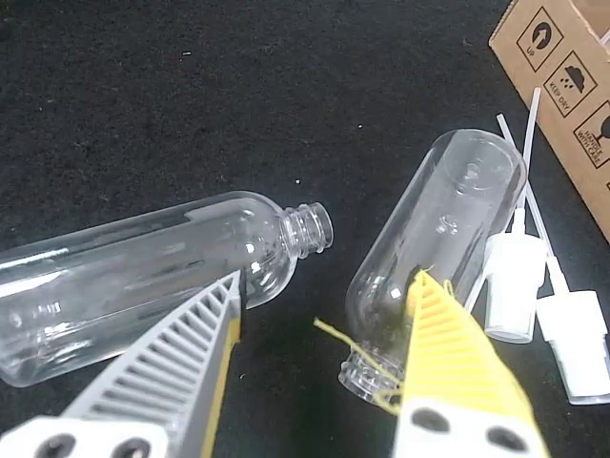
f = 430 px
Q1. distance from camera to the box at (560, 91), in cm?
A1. It's 22.0 centimeters away.

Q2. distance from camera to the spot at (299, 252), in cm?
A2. That's 15.9 centimeters.

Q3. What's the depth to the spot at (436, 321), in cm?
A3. Maybe 10.7 centimeters.

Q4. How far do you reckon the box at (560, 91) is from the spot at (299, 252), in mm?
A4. That's roughly 166 millimeters.

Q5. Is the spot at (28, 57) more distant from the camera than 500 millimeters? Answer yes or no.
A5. No

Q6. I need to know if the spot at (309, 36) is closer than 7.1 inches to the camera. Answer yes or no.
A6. No

